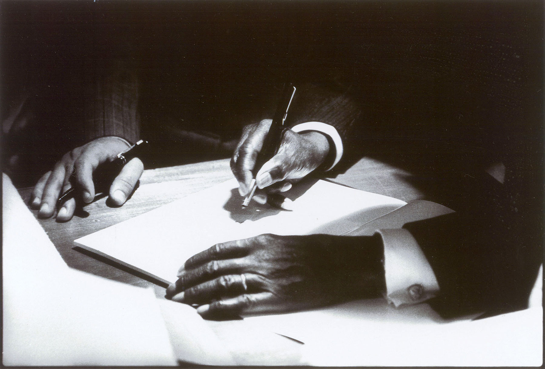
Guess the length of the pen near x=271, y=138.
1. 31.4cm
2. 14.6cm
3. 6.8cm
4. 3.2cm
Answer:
2
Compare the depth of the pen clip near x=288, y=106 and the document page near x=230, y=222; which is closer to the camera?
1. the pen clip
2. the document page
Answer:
2
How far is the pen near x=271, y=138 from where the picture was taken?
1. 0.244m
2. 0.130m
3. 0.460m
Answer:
3
